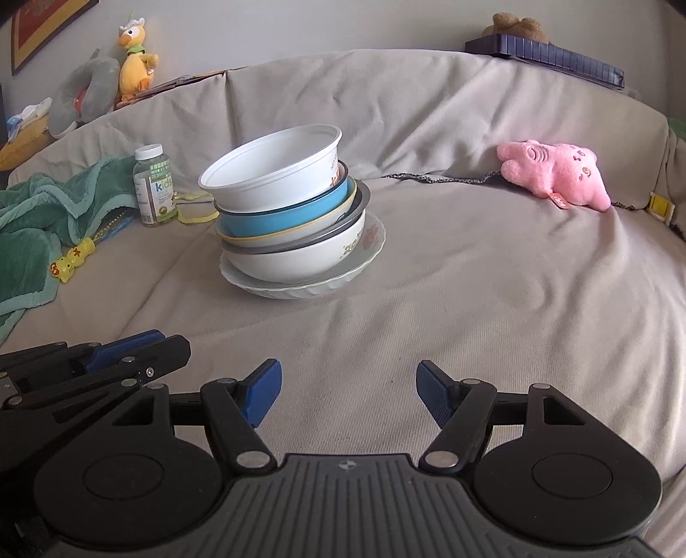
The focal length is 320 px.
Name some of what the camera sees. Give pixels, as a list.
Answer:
- clear plastic white-capped bottle [153, 191]

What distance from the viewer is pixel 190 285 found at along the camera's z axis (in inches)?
13.65

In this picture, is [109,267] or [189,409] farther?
[109,267]

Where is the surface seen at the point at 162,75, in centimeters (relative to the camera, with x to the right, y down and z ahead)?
(-57.8, -66.6, 70.1)

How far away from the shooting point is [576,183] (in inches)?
18.34

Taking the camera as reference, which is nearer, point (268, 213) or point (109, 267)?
point (268, 213)

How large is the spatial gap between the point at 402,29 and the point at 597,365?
872 mm

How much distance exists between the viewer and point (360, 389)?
21.5cm

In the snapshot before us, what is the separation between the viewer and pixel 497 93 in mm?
512

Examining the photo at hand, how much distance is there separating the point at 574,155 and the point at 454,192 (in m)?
0.278

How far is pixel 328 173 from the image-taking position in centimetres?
26.3

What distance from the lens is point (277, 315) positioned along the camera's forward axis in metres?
0.282

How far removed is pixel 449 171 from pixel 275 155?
1.350 ft

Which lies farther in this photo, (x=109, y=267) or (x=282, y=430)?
(x=109, y=267)

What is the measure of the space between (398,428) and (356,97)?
1.930ft

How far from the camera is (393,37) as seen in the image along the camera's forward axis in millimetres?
649

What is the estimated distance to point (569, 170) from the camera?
467 mm

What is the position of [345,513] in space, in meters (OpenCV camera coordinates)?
(-0.001, 0.037, 0.044)
